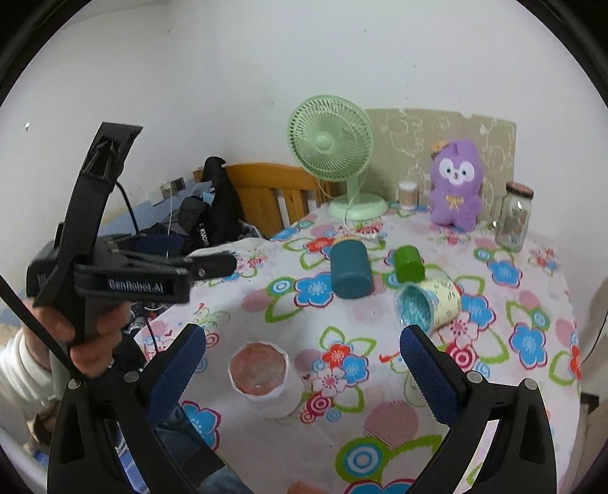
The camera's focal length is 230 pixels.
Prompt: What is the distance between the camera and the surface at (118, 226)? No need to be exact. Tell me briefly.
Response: Looks like 0.99 meters.

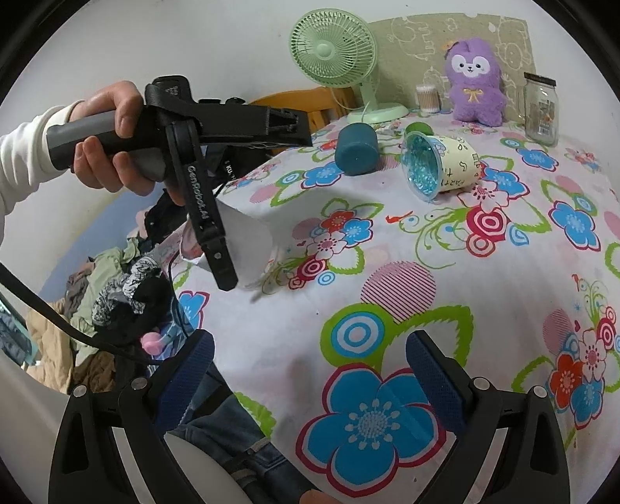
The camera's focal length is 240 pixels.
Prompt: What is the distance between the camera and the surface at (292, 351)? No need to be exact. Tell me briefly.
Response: Looks like 0.17 meters.

